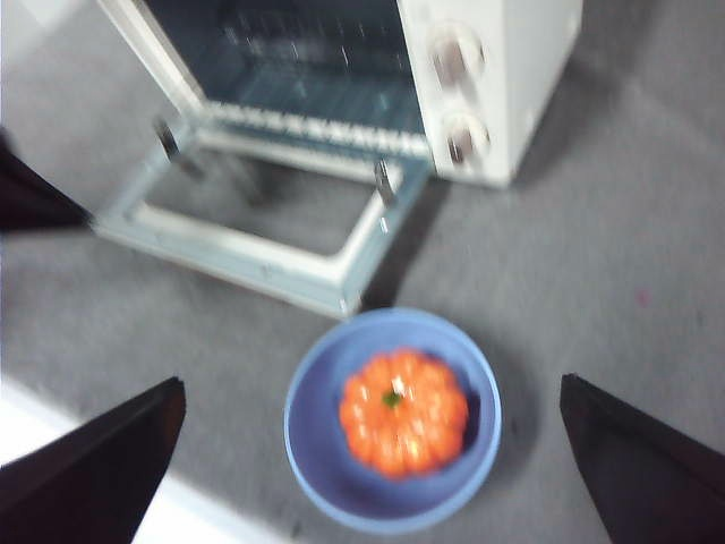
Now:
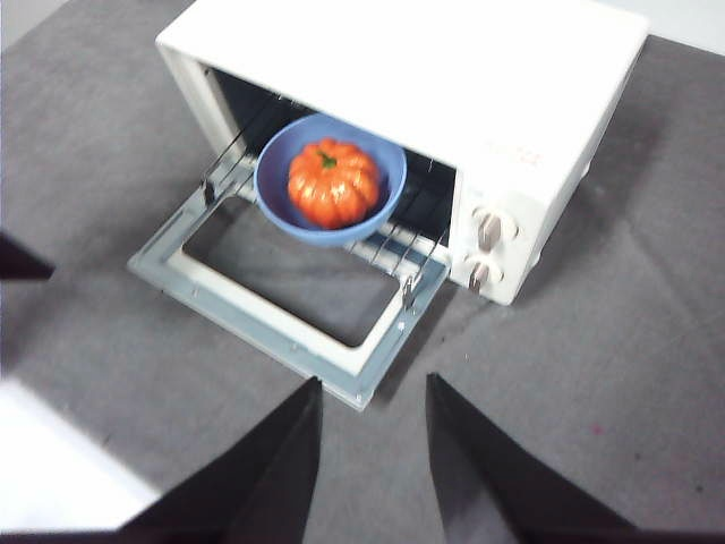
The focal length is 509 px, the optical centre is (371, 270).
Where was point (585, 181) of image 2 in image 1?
[579, 51]
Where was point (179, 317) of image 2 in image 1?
[154, 276]
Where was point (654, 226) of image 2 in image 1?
[668, 78]
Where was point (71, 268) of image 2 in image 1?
[42, 248]
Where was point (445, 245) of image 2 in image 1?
[422, 131]
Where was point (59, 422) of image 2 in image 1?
[34, 400]
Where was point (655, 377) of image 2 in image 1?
[703, 230]
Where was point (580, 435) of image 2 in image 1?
[621, 310]
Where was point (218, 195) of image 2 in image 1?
[179, 143]
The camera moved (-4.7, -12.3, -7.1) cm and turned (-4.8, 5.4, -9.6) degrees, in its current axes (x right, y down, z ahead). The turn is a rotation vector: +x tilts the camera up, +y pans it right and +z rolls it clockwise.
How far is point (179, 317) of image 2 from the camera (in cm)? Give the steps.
Match in image 1: (154, 276)
Lens distortion: small
Corrected for the turn = (154, 276) rotated by (4.8, -5.4, 9.6) degrees = (99, 190)
Parallax in y = 190 - 317 = -127 px
Pixels from centre = 190 - 270 = -80 px
Depth = (focal length × move down - pixels from centre × move ahead) / parallax = (509 × (-12.3) - (-80) × (-7.1)) / (-127) = (-6260.7 - 568) / (-127) = -6828.7 / (-127) = 53.8 cm
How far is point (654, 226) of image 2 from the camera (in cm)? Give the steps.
Match in image 1: (668, 78)
Lens distortion: small
Corrected for the turn = (668, 78) rotated by (4.8, -5.4, 9.6) degrees = (645, 87)
Parallax in y = 87 - 226 = -139 px
Pixels from centre = 87 - 270 = -183 px
Depth = (focal length × move down - pixels from centre × move ahead) / parallax = (509 × (-12.3) - (-183) × (-7.1)) / (-139) = (-6260.7 - 1299.3) / (-139) = -7560 / (-139) = 54.4 cm
